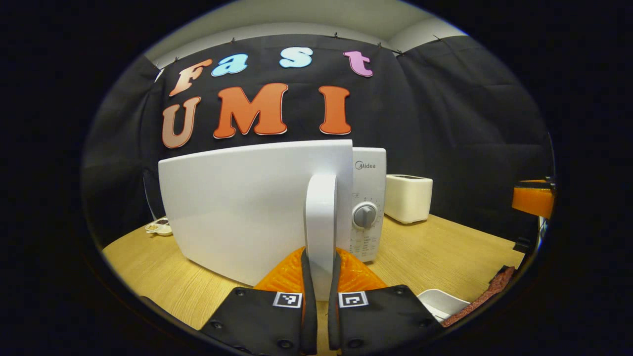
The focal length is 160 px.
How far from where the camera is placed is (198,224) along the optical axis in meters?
0.14

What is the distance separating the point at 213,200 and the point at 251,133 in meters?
0.65

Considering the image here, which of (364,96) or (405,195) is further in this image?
(364,96)

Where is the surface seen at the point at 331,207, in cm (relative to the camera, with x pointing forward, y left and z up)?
(10.1, -1.0, -2.0)

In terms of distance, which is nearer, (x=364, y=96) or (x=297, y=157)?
(x=297, y=157)

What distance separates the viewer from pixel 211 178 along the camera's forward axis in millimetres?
128

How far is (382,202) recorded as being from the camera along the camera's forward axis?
240 millimetres

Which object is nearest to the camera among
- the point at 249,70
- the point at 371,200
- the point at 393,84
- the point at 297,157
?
the point at 297,157

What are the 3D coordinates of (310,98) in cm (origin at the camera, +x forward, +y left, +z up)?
(69.5, 2.5, 46.2)

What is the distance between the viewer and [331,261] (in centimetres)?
10.7

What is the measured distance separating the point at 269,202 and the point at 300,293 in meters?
0.09

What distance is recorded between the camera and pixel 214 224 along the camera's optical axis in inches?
5.44

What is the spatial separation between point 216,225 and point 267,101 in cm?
73.4

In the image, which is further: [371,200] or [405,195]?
[405,195]

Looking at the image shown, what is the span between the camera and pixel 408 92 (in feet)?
2.14

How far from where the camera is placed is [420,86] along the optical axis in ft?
1.95

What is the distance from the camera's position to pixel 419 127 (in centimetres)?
66.6

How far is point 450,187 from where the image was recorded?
1.777 ft

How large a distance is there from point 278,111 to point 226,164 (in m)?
0.67

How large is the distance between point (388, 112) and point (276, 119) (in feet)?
1.98

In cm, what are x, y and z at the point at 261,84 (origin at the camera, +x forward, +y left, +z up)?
(64.3, 27.8, 56.2)

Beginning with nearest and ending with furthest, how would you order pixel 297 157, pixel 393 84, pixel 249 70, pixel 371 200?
pixel 297 157 < pixel 371 200 < pixel 249 70 < pixel 393 84

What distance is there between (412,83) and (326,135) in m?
0.65
